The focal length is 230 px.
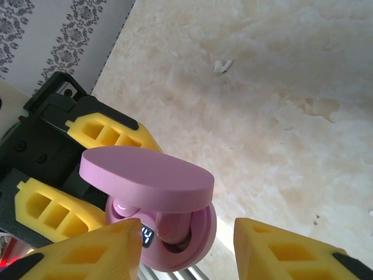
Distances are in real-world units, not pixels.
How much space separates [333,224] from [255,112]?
16.8 cm

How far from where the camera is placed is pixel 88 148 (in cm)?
12.6

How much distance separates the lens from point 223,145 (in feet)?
1.15

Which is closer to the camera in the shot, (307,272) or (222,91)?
(307,272)

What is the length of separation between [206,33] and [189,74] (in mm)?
79

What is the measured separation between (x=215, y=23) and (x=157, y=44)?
0.14m

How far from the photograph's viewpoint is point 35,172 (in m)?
0.14

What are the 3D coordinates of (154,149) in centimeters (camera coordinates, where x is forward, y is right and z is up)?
(12.7, -1.8, -0.4)

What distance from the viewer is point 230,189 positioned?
0.33 meters

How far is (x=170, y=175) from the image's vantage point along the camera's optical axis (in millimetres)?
87

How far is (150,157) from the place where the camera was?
104 millimetres

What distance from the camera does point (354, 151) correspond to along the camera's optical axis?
253 mm

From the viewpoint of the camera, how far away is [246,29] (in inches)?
14.41

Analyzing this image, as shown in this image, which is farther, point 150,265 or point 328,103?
point 328,103

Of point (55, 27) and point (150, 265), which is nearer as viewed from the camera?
point (150, 265)

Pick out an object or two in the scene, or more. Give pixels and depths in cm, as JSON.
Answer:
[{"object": "marble table", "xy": [280, 116], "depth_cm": 30.9}, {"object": "case", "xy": [201, 233], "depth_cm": 9.3}, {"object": "small white earbud", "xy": [220, 66], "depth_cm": 37.8}]

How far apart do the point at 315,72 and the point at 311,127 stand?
0.07m

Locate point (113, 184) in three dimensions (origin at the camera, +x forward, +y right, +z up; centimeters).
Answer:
(7.8, -2.5, -1.5)
